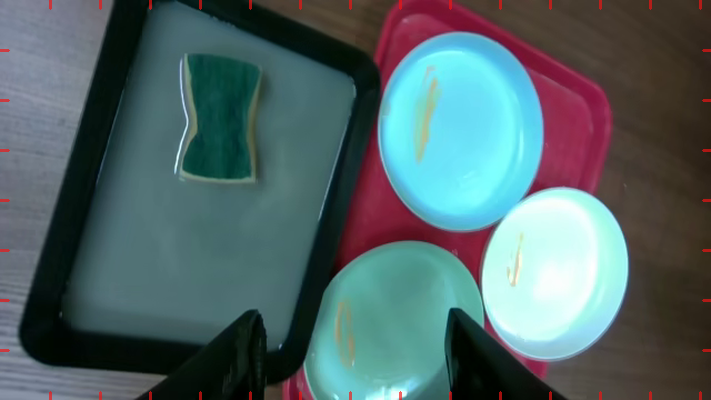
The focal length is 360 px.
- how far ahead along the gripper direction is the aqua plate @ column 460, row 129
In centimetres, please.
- Around 28.6 centimeters.
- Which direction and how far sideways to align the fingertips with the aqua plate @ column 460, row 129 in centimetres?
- Right 10.4 centimeters.
